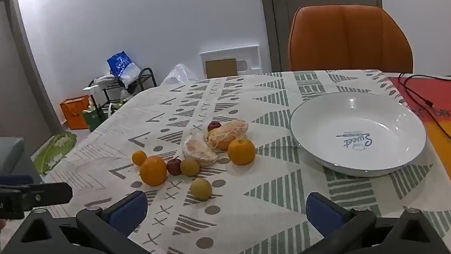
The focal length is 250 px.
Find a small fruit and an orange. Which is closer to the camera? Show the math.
Small fruit: pixel (200, 188), depth: about 29.9 cm
Orange: pixel (241, 150), depth: about 33.9 cm
Comparison: 29.9 < 33.9
Closer to the camera: small fruit
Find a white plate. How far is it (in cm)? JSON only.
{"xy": [355, 134], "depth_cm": 34.8}
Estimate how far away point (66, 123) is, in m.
2.501
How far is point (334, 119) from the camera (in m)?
0.385
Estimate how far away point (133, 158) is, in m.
0.389
